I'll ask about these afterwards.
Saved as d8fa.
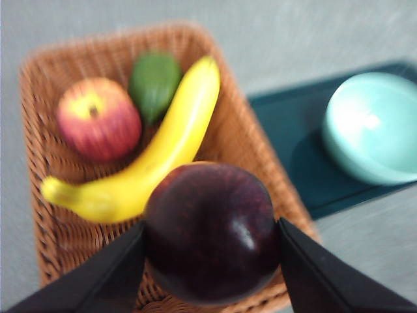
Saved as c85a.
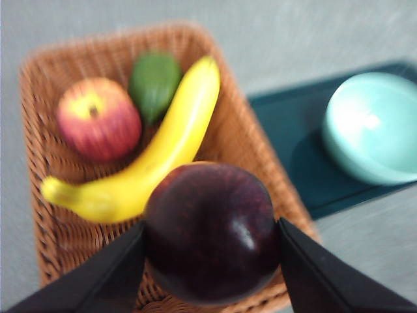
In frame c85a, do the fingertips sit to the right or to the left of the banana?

Right

